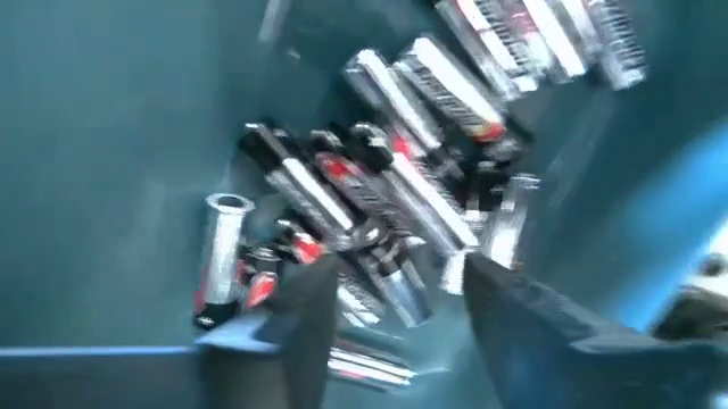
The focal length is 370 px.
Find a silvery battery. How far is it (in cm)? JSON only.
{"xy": [456, 92], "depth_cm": 11.4}
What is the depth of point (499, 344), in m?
0.083
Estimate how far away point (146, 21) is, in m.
0.109
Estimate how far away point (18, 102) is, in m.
0.115
